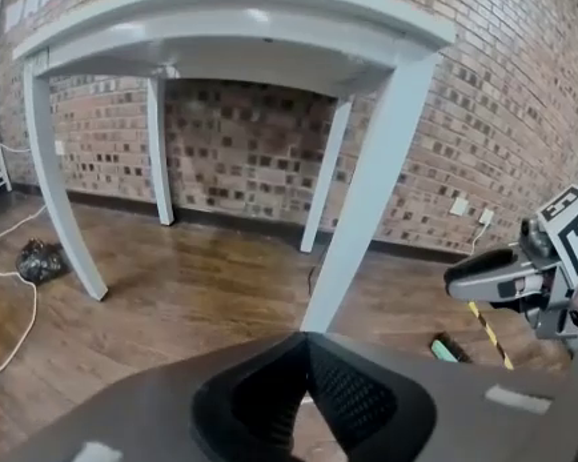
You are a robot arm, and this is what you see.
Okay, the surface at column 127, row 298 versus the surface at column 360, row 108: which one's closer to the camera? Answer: The surface at column 127, row 298 is closer to the camera.
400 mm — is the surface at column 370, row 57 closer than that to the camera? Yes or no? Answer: yes
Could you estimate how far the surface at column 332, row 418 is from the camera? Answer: I'd estimate 76 mm.
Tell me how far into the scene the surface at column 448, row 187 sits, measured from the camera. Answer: I'd say 825 mm.
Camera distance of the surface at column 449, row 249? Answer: Close to 1020 mm.
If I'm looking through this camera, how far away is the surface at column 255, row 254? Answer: That's 899 mm.
